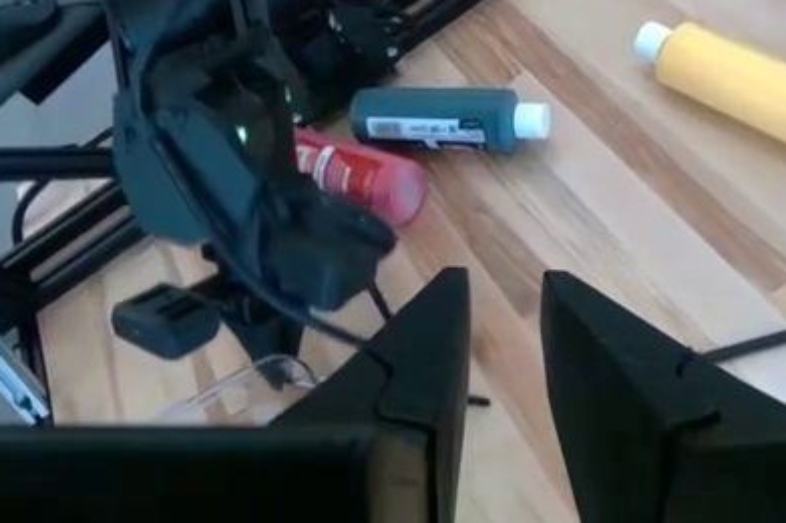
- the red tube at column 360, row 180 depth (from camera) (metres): 0.511
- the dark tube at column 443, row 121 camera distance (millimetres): 515
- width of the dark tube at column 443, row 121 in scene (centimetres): 4.7
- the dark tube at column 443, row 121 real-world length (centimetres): 16.5
